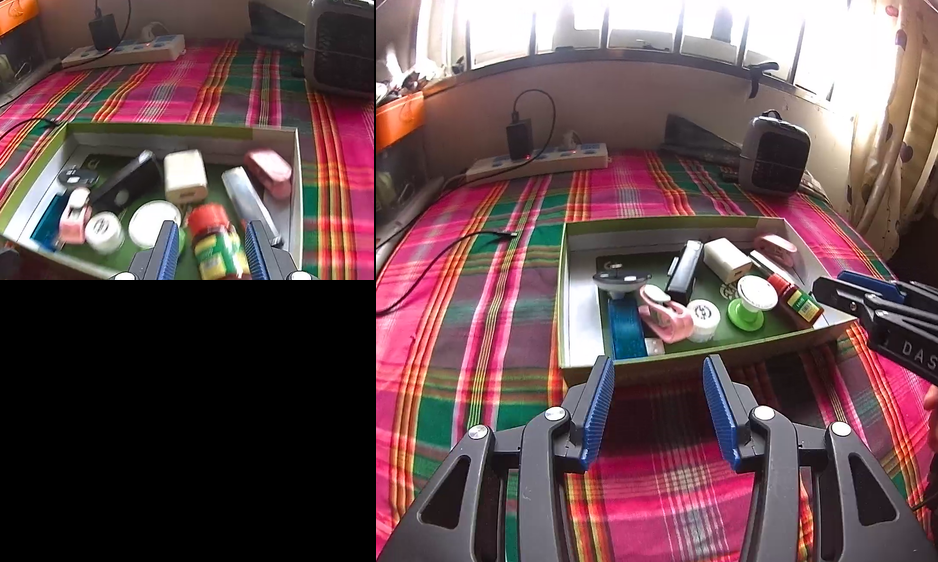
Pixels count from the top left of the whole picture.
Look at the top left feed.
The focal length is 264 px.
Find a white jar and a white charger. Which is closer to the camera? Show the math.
White jar: pixel (103, 231), depth ≈ 17.8 cm
White charger: pixel (185, 174), depth ≈ 20.9 cm
Comparison: 17.8 < 20.9
Closer: white jar
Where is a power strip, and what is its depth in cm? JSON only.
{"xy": [126, 52], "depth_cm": 43.1}
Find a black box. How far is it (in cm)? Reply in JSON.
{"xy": [128, 182], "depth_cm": 20.7}
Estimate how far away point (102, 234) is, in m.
0.18
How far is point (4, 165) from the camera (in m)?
0.28
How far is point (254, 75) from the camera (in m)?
0.37
